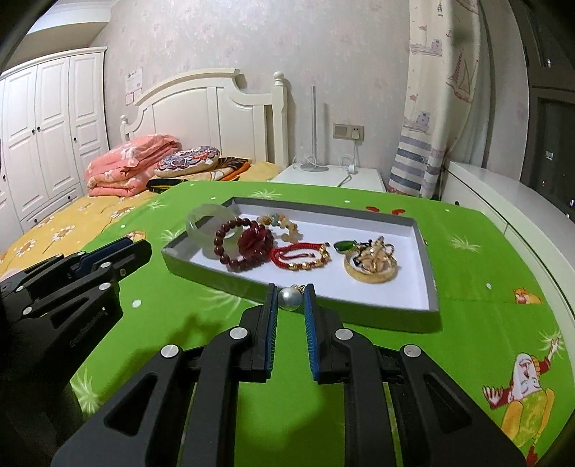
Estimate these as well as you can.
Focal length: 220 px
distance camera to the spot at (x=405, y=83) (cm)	85.9
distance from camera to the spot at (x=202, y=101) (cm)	116.5
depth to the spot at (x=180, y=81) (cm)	110.1
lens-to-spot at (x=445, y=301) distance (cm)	18.6
